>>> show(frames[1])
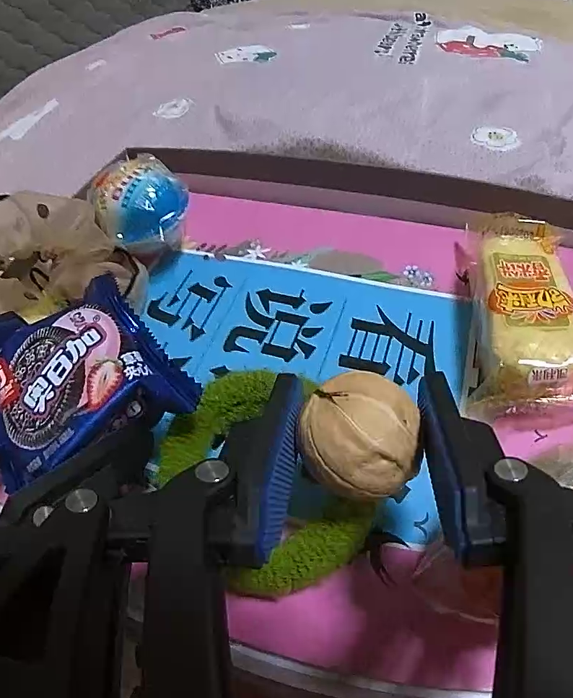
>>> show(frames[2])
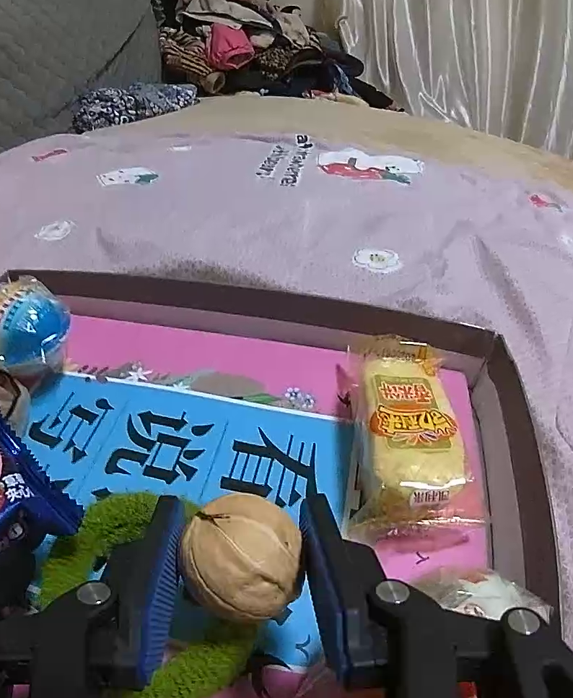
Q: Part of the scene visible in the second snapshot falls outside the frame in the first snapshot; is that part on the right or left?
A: Right
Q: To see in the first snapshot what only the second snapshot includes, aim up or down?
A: Up
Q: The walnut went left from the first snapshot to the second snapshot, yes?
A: Yes
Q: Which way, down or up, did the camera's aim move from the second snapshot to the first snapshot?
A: Down
